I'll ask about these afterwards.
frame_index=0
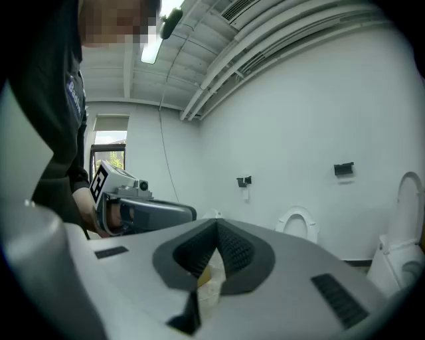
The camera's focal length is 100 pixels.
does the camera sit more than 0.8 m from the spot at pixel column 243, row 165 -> yes
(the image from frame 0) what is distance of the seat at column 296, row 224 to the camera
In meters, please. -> 0.62 m
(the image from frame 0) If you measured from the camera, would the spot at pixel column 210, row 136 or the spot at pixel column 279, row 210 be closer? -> the spot at pixel column 279, row 210
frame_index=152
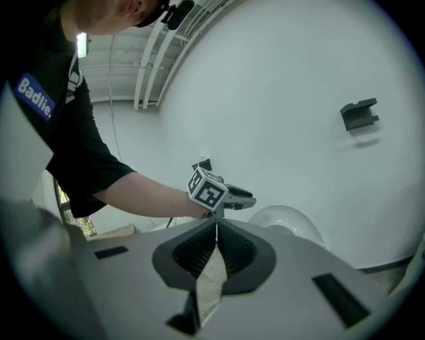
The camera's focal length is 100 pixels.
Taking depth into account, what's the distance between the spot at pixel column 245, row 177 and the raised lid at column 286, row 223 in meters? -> 0.43 m
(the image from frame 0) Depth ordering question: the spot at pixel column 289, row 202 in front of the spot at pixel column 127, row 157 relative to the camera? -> yes
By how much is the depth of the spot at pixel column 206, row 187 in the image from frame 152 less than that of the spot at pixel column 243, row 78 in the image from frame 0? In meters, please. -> 0.97 m
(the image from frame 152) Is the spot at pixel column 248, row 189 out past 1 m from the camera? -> no
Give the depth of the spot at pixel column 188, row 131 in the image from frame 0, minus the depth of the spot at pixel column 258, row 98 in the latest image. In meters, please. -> 1.63 m
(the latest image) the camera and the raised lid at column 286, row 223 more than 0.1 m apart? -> yes
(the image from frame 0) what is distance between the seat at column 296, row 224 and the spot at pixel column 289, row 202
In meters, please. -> 0.34 m
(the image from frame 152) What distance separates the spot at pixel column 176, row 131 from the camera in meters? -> 1.28 m
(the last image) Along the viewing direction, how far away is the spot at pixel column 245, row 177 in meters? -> 0.69 m
